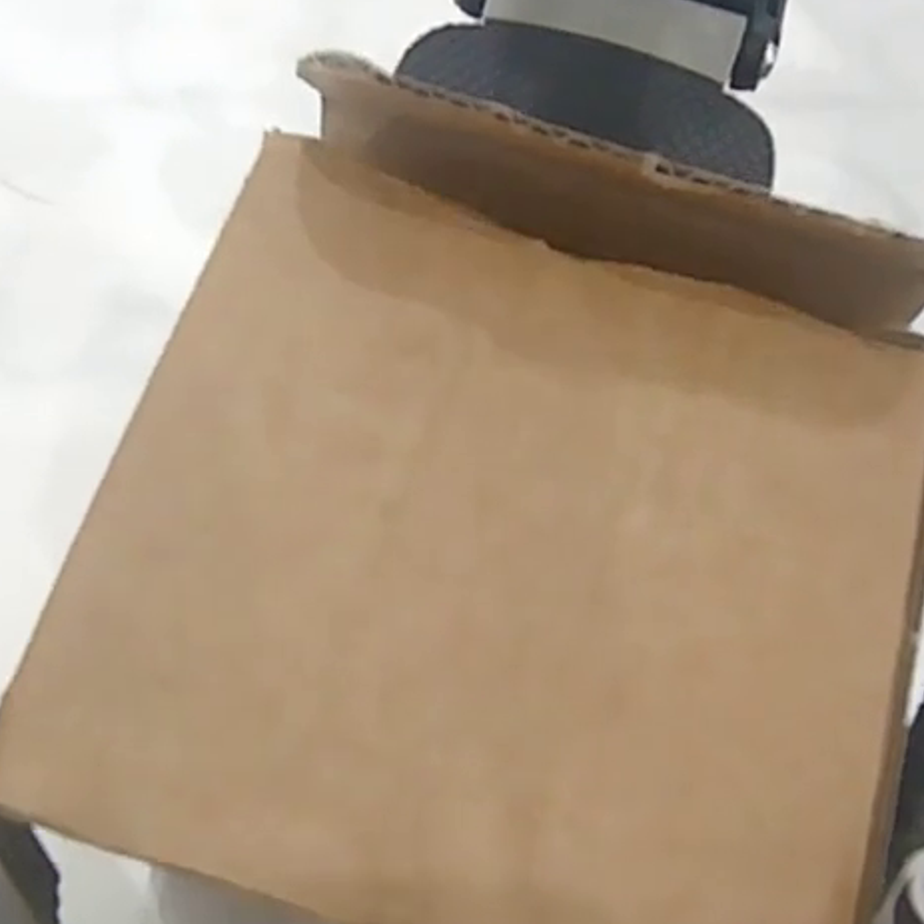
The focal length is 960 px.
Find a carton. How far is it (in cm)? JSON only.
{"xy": [511, 637], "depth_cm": 9.5}
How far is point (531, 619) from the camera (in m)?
0.096
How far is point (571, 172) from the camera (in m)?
0.102
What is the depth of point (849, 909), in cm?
9.0
